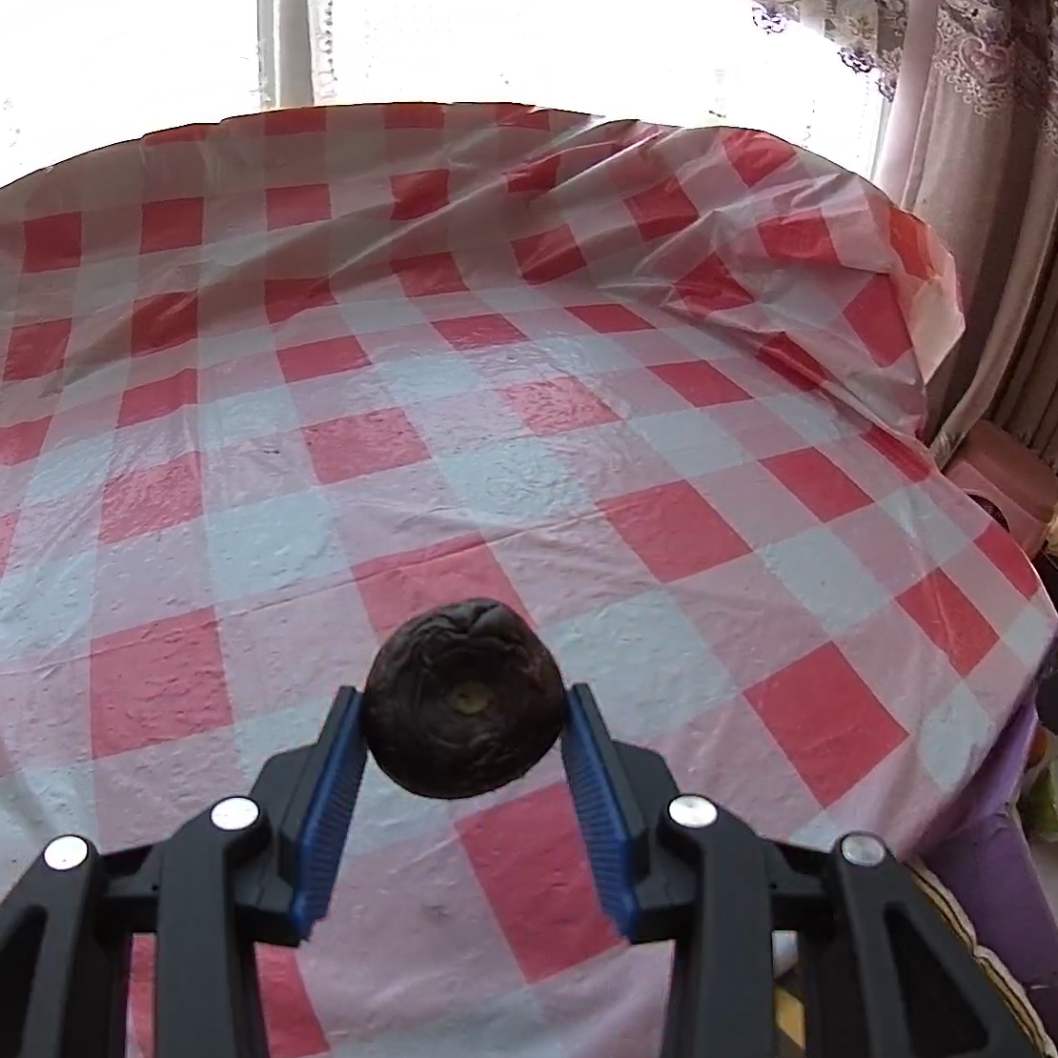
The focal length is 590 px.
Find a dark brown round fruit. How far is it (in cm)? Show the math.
Position in the image: (466, 694)
Endpoints: (429, 611), (492, 789)
Apparent span = sqrt((492 - 429)**2 + (789 - 611)**2) = 189 px
True span ~ 3.8 cm
Depth = focal length * true span / apparent span = 590 * 3.8 / 189 = 11.9 cm
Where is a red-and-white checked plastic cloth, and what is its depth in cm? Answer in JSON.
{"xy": [69, 504], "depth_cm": 25.6}
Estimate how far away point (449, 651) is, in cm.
11.2
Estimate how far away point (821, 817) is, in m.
0.156
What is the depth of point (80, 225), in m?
0.361
